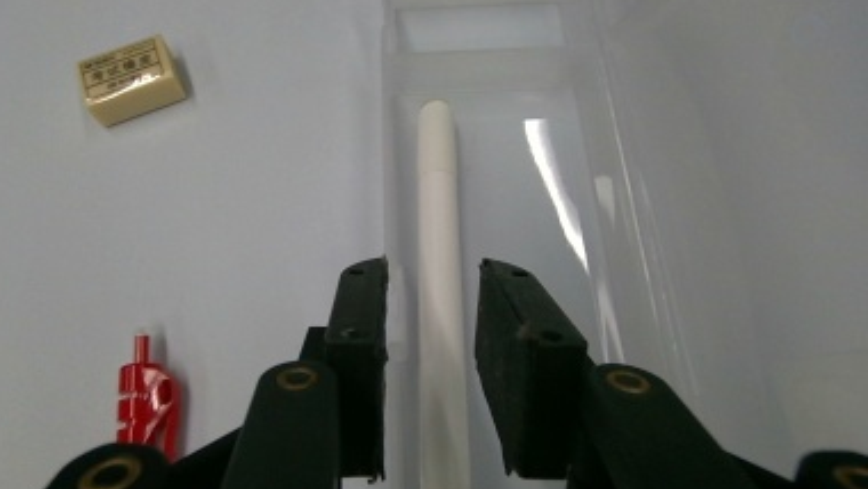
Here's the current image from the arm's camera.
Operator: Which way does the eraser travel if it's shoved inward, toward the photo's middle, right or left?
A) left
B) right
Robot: B)
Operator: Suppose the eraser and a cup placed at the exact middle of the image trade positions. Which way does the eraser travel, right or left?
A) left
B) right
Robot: B)
